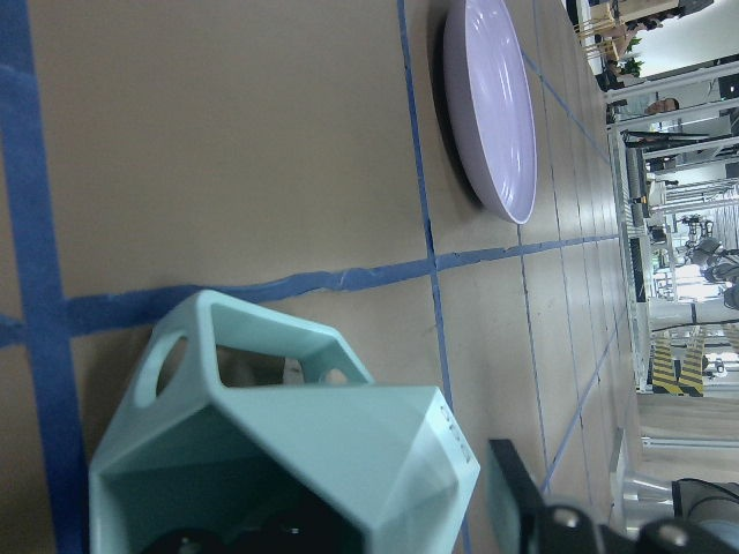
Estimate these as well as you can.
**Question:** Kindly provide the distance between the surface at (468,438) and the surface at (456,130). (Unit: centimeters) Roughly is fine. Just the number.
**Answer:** 21

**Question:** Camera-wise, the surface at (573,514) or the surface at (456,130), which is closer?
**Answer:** surface at (573,514)

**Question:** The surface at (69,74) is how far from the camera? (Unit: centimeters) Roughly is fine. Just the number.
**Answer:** 14

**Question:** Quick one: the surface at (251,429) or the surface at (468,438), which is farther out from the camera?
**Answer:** surface at (468,438)

